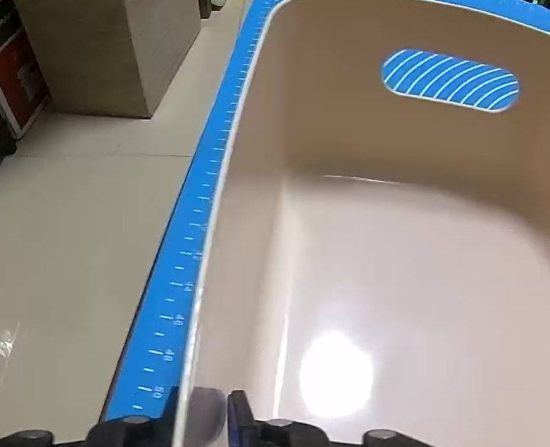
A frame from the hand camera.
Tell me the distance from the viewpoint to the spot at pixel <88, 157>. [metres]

0.929 m

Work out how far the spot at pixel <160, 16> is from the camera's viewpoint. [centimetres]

91.5 cm

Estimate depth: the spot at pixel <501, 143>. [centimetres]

26.5 cm

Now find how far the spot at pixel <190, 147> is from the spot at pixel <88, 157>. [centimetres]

21.5 cm

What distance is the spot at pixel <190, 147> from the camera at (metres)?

0.946 m

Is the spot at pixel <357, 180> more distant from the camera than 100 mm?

yes

